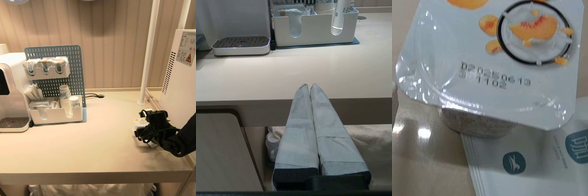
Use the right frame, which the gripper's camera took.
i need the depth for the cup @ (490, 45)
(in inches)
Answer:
4.1
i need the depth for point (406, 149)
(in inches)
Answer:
5.7
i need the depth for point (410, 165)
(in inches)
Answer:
5.6
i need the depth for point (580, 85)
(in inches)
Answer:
6.7
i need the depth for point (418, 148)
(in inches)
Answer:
5.7
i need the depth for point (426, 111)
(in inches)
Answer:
6.0
